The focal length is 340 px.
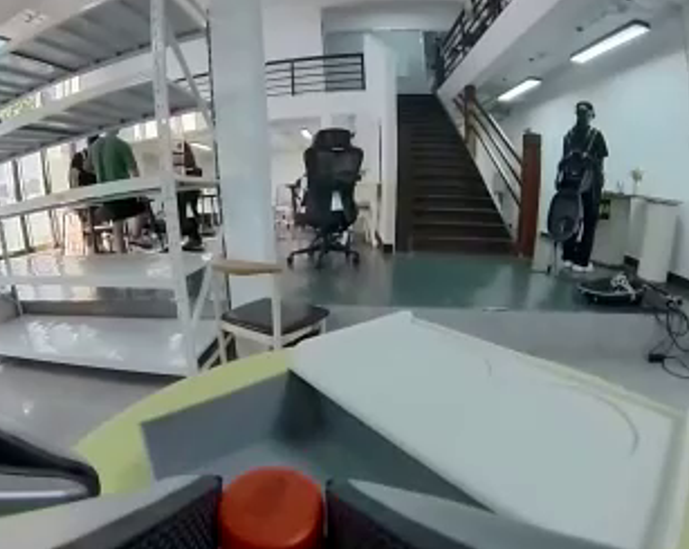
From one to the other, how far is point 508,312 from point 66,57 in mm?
2921

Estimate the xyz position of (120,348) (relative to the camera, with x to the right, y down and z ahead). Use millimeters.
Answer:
(-1284, 411, 1650)

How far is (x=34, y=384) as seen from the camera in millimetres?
1547

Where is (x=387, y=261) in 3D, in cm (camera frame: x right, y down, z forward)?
(39.2, -12.6, 316.1)

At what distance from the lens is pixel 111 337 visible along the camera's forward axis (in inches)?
71.09

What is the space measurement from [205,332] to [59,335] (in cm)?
116.3

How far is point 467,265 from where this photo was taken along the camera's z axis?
9.838 feet

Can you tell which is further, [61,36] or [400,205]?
[400,205]

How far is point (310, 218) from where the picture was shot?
2.97 metres

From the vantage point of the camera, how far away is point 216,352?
5.695 feet

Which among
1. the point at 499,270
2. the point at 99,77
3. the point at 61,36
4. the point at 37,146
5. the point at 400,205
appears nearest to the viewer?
the point at 61,36

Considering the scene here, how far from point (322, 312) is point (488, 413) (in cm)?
132.9

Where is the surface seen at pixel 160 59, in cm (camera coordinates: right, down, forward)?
(-66.5, -85.7, 109.0)

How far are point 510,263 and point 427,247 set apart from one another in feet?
2.87

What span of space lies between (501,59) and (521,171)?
178.1cm

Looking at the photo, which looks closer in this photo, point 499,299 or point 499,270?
point 499,299

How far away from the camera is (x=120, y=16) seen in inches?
47.00

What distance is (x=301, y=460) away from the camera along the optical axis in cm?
23.3

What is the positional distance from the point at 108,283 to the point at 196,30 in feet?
4.69

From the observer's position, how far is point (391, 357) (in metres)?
0.25

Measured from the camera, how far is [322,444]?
0.804 ft

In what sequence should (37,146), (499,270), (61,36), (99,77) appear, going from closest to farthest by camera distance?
(61,36)
(37,146)
(499,270)
(99,77)

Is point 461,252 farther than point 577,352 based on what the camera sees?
Yes
